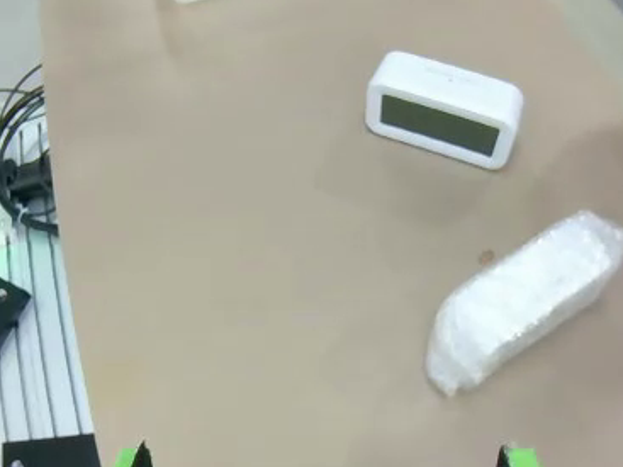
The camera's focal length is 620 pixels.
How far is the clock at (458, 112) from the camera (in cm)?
53.6
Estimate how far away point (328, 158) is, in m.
0.565
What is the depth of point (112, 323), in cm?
51.4
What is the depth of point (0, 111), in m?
0.810
